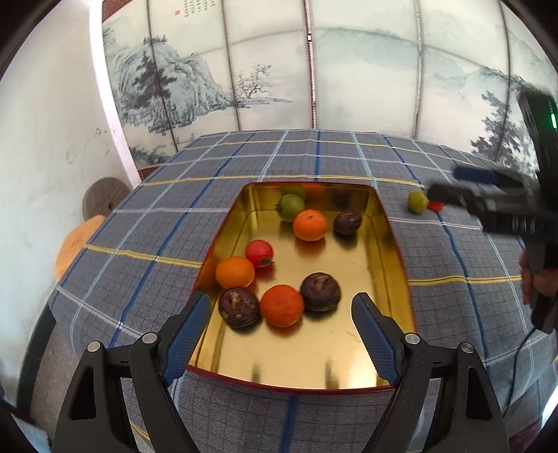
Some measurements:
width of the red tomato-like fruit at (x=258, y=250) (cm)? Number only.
2.9
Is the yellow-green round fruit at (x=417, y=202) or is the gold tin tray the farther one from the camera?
yellow-green round fruit
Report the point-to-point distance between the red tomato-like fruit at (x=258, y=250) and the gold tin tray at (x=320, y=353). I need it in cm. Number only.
11.8
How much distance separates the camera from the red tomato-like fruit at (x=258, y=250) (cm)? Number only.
22.1
